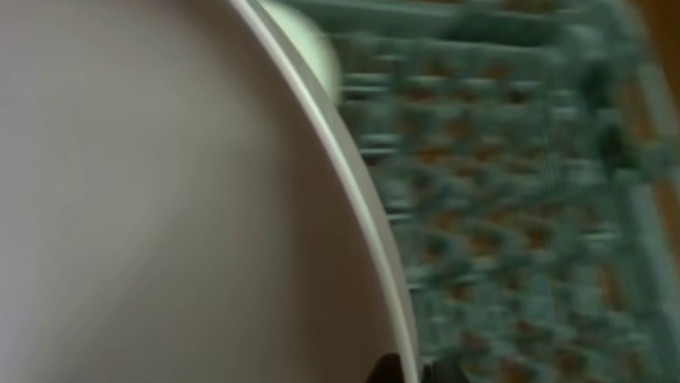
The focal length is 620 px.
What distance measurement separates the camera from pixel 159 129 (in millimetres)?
113

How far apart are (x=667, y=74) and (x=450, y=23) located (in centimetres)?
32.5

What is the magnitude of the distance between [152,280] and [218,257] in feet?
0.05

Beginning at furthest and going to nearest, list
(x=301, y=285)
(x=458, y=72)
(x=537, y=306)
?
(x=458, y=72), (x=537, y=306), (x=301, y=285)

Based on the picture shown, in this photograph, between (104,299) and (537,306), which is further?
(537,306)

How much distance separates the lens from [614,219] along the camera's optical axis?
518 mm

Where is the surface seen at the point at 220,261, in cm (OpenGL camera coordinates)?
(-2.1, -1.3, -11.6)

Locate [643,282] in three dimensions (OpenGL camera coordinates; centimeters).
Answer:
(25.6, -7.7, -49.4)

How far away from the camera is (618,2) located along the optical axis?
50.2 centimetres

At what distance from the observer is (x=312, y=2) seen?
1.424ft

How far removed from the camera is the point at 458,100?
502mm

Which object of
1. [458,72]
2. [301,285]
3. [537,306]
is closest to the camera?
[301,285]

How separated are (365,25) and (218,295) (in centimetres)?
38.6

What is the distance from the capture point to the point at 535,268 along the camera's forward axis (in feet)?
1.57

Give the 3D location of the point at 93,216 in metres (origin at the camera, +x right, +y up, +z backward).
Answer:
(-0.045, -0.004, -0.121)

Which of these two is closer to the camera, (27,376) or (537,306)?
(27,376)

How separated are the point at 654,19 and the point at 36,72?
706 millimetres

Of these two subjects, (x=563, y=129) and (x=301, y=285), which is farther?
(x=563, y=129)

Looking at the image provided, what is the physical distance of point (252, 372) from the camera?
117 mm

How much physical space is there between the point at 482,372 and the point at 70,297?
36.4 centimetres

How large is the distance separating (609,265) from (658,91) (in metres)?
0.15

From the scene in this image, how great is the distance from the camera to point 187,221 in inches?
4.58

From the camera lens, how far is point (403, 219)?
453 mm
